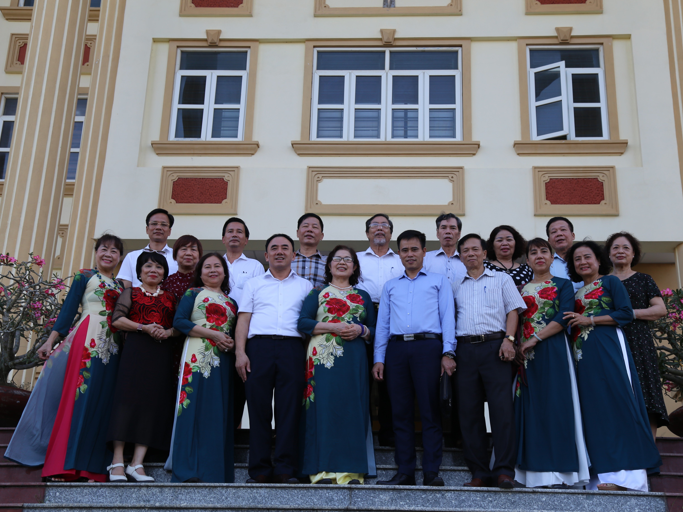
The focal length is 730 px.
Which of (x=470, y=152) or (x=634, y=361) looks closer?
(x=634, y=361)

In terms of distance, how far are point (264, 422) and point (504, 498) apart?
4.73 ft

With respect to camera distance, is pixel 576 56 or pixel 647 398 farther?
pixel 576 56

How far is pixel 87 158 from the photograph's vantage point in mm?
8998

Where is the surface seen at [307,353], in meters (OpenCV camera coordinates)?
(-0.22, 0.61, 4.56)

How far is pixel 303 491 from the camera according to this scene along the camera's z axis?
12.8 ft

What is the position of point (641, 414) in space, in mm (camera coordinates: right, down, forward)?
(1733, 920, 4175)

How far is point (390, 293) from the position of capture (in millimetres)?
4684

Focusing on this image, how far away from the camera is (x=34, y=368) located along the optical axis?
777cm

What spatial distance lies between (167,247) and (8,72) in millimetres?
6641

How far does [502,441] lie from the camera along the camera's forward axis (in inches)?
164

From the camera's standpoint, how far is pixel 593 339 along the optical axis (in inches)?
172

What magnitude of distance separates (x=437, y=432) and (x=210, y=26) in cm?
711

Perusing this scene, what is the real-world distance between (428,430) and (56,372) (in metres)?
2.34

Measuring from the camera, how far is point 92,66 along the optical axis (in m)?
9.54

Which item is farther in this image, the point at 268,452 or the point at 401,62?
the point at 401,62

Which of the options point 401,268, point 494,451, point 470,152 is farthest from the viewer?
point 470,152

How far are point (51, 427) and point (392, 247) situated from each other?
514 centimetres

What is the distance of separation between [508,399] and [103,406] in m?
2.44

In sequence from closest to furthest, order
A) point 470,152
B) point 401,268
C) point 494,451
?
1. point 494,451
2. point 401,268
3. point 470,152

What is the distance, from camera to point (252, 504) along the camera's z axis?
3.76m

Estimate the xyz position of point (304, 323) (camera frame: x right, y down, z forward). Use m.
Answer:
(-0.23, 0.41, 4.46)

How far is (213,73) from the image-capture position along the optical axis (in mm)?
9536
